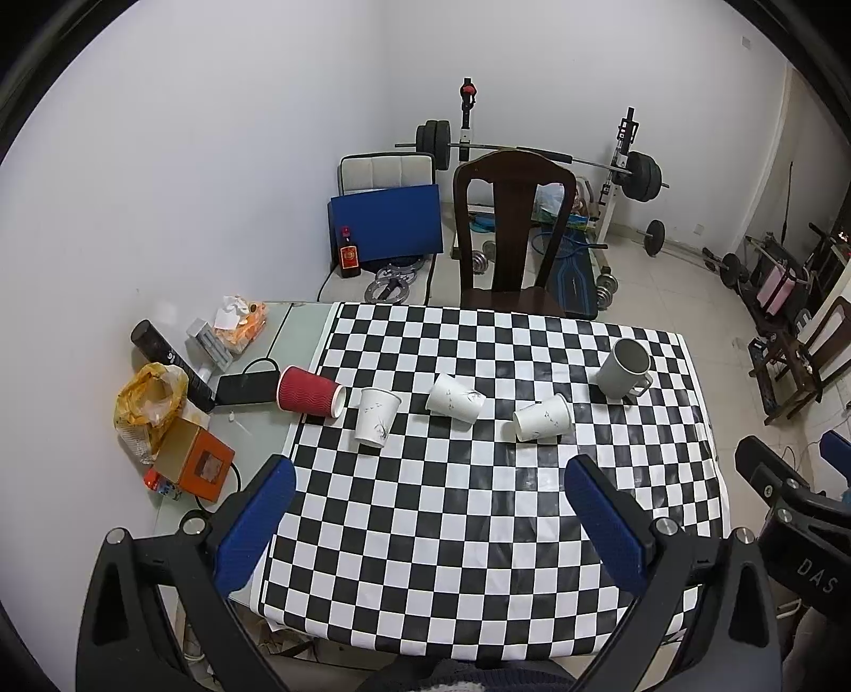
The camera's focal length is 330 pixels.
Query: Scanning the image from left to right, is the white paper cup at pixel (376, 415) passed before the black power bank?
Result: No
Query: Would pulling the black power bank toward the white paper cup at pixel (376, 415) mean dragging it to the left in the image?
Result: No
